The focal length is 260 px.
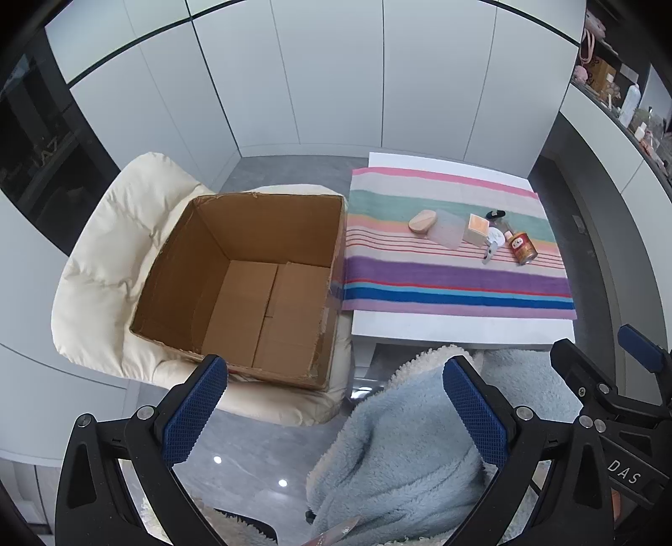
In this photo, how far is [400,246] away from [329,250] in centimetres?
15.8

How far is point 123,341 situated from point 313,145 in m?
1.385

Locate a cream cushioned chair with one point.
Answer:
(109, 261)

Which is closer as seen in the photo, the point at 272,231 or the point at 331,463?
the point at 331,463

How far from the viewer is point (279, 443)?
30.66 inches

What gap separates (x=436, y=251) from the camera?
53.9 cm

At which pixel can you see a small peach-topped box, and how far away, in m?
[477,229], 0.504 m

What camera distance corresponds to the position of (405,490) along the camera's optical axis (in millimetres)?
235

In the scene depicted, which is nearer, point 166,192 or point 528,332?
point 528,332

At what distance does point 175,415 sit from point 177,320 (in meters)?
0.458

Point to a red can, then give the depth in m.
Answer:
[523,249], 0.475 m

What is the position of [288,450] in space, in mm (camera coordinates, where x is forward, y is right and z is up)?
(767, -163, -586)

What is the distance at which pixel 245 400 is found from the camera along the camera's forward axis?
0.357 m

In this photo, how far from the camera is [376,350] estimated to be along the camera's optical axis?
35.44 inches

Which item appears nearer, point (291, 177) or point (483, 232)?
point (483, 232)

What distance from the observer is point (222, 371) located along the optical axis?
4.04 inches

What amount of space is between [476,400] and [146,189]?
665 millimetres

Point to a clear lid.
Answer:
[448,230]

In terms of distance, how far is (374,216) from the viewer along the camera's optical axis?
58.5cm

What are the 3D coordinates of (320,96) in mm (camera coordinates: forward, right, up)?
(1053, -71, 949)

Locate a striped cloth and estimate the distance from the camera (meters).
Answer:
(454, 277), 0.508 meters

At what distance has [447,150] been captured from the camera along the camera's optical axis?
3.897ft
